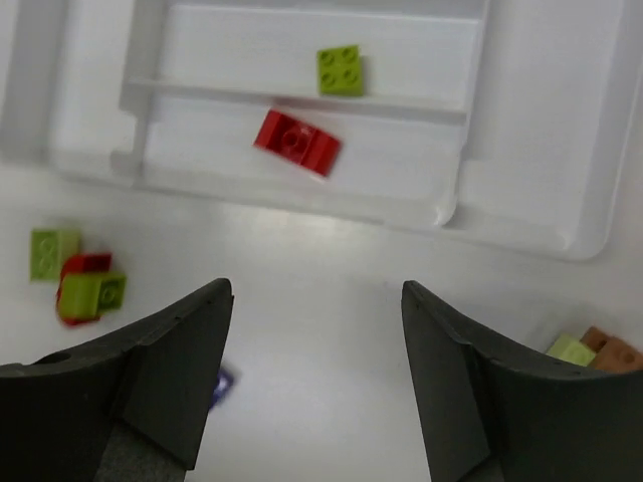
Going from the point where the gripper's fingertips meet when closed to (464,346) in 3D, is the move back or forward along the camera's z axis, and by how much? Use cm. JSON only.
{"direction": "back", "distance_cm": 6.6}

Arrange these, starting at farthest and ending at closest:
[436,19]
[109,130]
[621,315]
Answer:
[109,130] > [436,19] > [621,315]

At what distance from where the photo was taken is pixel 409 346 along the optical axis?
0.136 meters

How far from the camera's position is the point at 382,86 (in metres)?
0.300

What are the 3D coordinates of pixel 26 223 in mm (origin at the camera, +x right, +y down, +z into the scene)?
(-285, -14, 365)

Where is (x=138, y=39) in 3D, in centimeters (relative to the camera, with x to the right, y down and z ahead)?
(-15.4, -15.9, 31.3)

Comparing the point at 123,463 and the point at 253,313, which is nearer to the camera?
the point at 123,463

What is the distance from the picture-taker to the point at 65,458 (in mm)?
63

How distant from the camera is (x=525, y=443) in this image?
0.192 feet

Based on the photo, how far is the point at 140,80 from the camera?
314 mm

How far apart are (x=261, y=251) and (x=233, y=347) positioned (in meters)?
0.084

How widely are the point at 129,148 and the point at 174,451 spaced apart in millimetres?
312

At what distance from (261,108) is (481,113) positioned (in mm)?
170

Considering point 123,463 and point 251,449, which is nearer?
point 123,463

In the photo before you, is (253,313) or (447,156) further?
(253,313)

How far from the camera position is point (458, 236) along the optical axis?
29.0 cm

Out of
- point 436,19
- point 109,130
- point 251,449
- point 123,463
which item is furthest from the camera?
point 109,130

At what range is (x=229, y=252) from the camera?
0.326 metres

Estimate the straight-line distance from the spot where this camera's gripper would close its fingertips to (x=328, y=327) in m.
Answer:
0.169

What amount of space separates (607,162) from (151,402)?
0.310 meters

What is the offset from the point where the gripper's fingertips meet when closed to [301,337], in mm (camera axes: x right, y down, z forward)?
(-17, 60, 165)

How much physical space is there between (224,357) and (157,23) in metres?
0.288

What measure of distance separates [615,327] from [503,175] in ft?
0.429

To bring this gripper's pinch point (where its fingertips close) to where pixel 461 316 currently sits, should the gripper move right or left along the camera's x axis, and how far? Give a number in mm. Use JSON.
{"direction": "right", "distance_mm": 41}

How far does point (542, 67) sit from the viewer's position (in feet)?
0.917

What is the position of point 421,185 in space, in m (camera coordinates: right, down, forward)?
(0.068, -0.039, 0.294)

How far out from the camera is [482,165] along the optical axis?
0.940 feet
